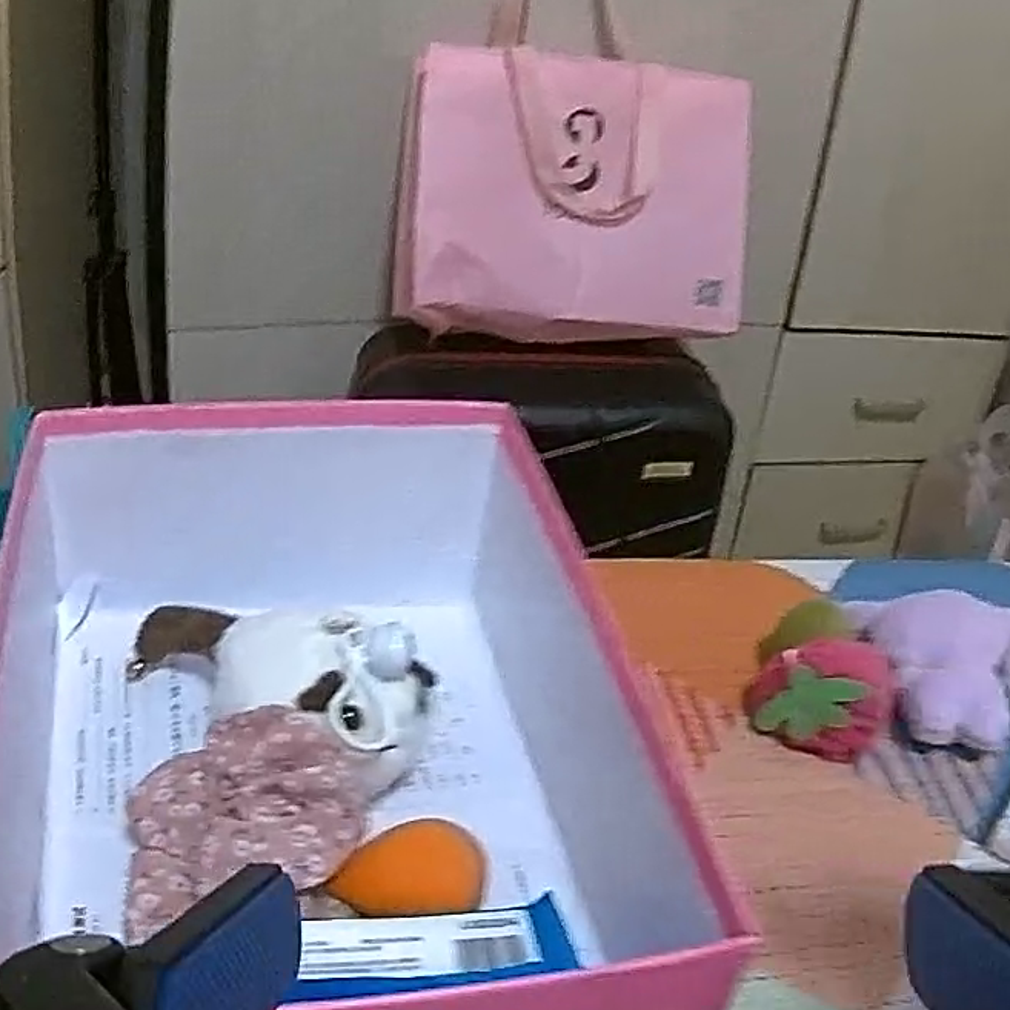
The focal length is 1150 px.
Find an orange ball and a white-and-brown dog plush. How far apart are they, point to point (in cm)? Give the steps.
Orange ball: at (411, 866), depth ≈ 38.0 cm
White-and-brown dog plush: at (334, 697), depth ≈ 39.4 cm
Offset across the image ≈ 6.3 cm
Depth offset = 39.4 - 38.0 = 1.4 cm
Straight-line distance = √(offset across the image² + depth offset²) = √(6.3² + 1.4²) = 6.5 cm
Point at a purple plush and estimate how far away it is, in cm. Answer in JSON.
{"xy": [956, 666], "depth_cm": 52.8}
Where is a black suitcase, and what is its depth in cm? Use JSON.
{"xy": [580, 420], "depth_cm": 104.1}
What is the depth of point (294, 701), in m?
0.40
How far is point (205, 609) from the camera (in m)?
0.51
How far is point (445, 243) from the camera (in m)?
0.99
